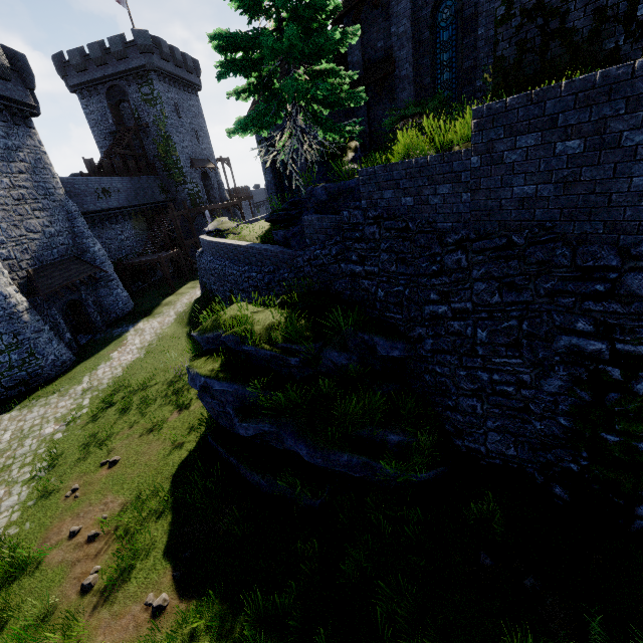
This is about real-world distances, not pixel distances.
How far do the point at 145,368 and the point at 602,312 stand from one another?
58.2ft

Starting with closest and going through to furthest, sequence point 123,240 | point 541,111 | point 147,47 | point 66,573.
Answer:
point 541,111
point 66,573
point 123,240
point 147,47

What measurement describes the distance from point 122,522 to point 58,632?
221cm

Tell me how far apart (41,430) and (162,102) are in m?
36.4

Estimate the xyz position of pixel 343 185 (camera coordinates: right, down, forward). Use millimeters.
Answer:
(615, -3874, 9148)

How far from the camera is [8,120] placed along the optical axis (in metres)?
18.7

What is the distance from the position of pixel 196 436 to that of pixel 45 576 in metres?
4.36

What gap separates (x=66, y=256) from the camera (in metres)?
21.2

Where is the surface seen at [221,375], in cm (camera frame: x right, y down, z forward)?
(-271, 146, 871)

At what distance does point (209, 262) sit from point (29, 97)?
15.0 metres

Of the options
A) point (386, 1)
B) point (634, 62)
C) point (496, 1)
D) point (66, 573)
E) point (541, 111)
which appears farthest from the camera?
point (386, 1)

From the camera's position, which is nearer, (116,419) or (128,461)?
(128,461)

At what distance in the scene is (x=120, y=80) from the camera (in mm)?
34656

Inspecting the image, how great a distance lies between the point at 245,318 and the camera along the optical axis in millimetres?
9734

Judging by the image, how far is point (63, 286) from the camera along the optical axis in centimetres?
2052

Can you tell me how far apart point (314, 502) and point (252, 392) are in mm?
3072

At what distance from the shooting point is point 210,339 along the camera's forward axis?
10.3 meters

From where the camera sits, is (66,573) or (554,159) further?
(66,573)

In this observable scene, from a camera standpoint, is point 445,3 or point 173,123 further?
point 173,123

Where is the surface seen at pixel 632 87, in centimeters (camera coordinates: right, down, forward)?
(382, -287, 395)

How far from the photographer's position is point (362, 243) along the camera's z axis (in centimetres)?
862

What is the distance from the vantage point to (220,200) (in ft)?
151

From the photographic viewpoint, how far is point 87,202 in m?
26.1
